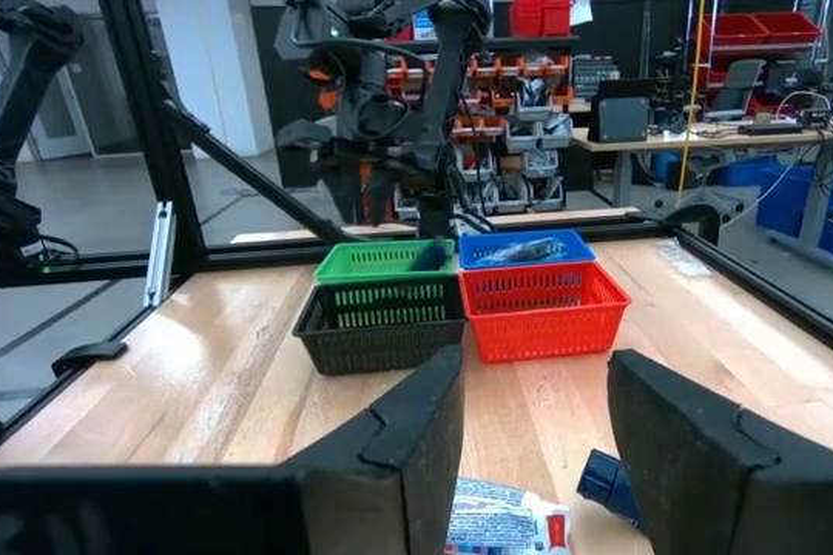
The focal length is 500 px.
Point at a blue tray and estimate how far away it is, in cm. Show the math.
Pixel: (477, 245)
Edge pixels: (460, 253), (583, 243)
Span in pixels = sqrt((583 - 460)^2 + (253 - 243)^2) = 123 px
True span: about 14.6 cm
Depth = focal length * true span / span in pixels = 500 * 14.6 / 123 = 59.3 cm
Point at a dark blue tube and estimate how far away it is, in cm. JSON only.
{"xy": [603, 486], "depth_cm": 28.9}
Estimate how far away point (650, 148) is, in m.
2.19
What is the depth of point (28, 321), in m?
2.51
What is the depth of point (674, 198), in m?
3.52
